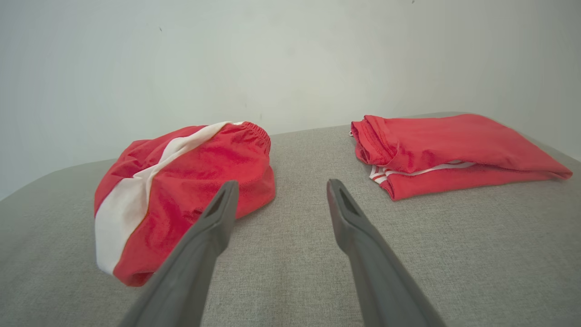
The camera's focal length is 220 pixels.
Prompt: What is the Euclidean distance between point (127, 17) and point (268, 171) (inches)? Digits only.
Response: 22.6

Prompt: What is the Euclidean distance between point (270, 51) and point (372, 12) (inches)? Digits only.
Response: 9.6

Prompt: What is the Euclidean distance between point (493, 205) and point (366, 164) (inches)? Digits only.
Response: 5.4

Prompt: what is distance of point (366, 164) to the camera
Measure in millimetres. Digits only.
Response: 300

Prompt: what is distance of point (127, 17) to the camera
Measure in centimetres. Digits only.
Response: 50.9

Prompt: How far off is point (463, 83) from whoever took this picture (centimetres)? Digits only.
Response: 55.1

